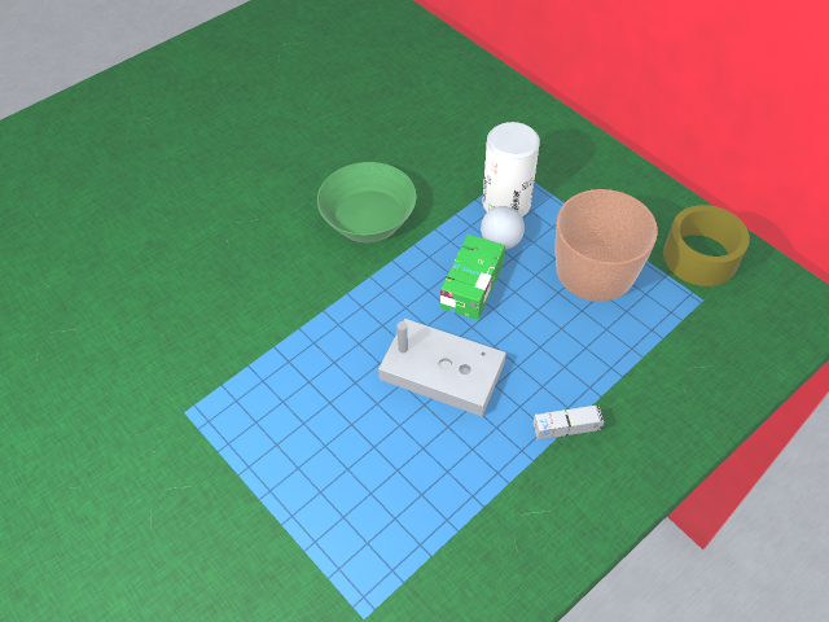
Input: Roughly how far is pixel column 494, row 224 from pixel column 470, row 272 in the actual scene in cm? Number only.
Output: 7.8
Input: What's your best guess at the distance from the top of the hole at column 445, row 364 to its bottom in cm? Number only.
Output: 0.6
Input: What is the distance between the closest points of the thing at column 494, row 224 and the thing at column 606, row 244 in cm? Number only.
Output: 4.4
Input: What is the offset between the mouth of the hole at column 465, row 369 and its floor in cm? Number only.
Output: 0.8
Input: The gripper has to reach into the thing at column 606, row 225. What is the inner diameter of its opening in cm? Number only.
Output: 11.4
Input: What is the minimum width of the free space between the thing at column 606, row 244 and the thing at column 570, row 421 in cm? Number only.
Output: 15.5
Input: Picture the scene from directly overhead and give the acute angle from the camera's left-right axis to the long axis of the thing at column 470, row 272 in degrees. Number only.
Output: 67
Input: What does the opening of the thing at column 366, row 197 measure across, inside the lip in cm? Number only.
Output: 12.8
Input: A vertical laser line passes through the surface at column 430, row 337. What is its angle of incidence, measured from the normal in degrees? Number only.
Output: 0
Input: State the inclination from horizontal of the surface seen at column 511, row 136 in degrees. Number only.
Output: 0
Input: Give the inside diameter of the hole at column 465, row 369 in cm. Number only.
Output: 1.4
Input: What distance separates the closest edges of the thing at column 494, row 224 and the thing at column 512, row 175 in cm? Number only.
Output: 0.7
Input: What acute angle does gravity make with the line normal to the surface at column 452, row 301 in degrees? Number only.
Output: 90
